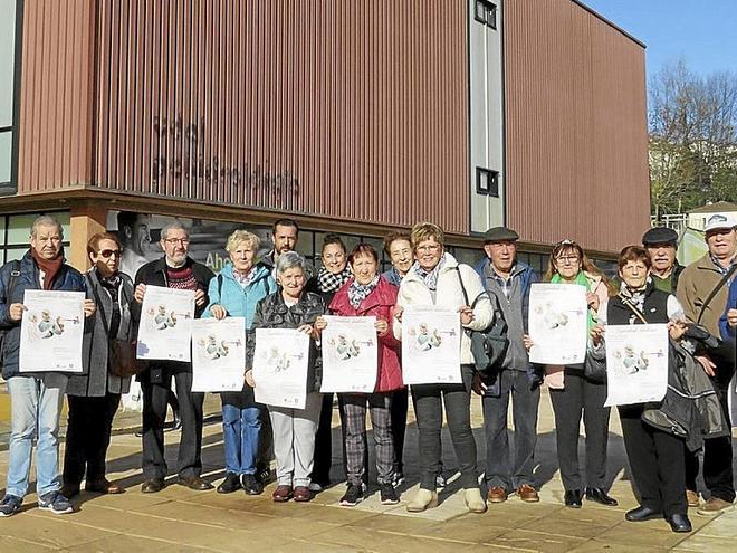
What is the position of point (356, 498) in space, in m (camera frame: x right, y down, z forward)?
(-0.09, 1.63, 6.49)

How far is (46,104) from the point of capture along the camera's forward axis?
15238 mm

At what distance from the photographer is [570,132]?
2874cm

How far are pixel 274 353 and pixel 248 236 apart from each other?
3.22ft

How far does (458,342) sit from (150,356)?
2.35m

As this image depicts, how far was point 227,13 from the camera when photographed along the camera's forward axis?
55.8 feet

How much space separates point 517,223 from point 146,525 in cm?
2136

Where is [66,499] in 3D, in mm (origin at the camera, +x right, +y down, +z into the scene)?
(-2151, 1590, 6294)

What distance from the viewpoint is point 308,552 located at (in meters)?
5.24

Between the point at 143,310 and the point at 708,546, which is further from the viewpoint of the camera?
the point at 143,310

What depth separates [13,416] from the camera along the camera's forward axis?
20.1 ft

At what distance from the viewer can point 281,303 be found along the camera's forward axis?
262 inches

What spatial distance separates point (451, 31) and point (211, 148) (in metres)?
9.48

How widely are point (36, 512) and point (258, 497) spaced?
5.23 ft

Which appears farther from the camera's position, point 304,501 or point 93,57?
point 93,57

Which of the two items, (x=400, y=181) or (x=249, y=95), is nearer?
(x=249, y=95)

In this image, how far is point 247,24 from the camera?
57.1 ft

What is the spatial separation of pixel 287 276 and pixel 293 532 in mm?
1872

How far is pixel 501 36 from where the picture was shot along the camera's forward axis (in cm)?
2591

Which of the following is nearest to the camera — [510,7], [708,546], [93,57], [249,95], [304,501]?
[708,546]

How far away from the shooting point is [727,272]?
621cm

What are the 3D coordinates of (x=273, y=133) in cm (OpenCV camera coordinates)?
(-194, -291, 1802)

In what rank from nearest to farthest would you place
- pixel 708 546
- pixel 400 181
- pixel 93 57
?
pixel 708 546 < pixel 93 57 < pixel 400 181
